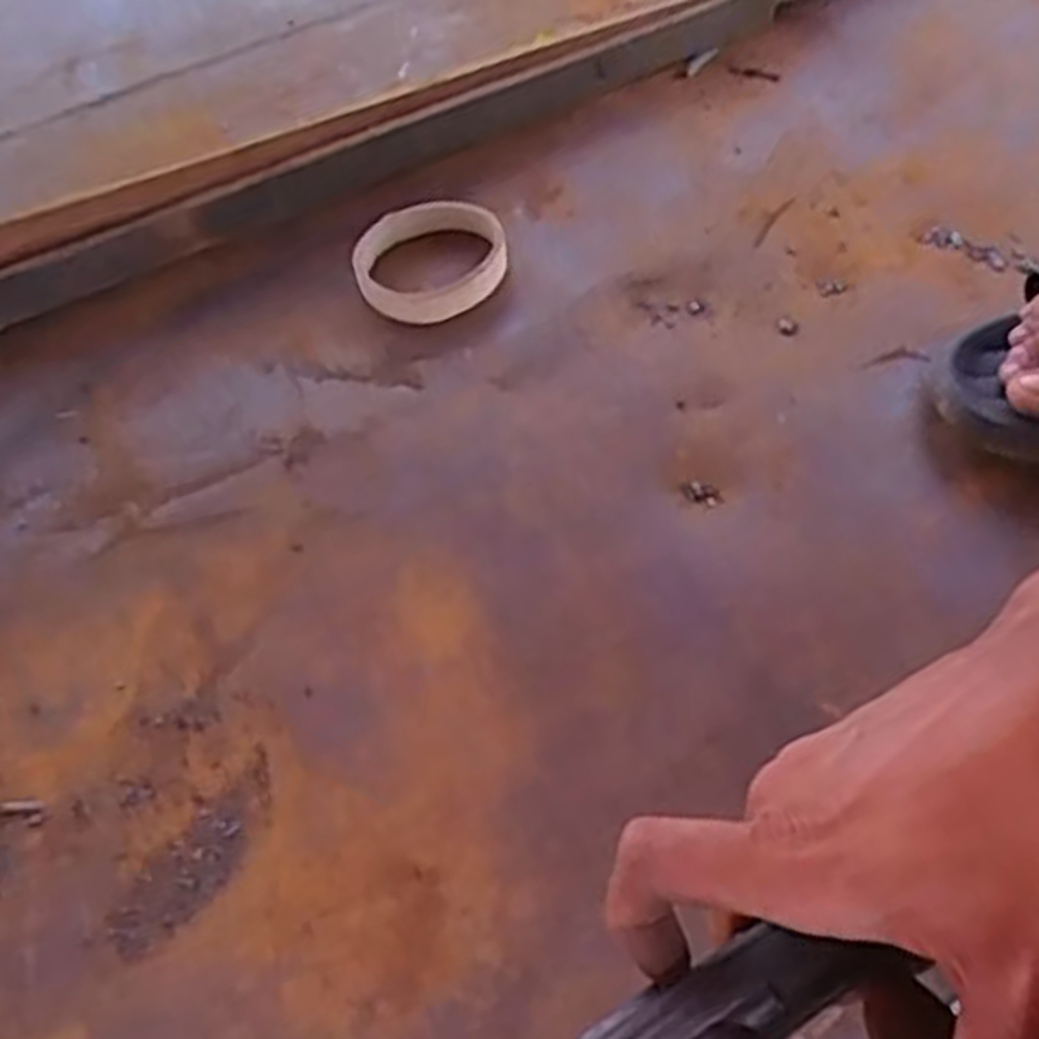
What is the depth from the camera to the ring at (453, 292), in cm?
64.9
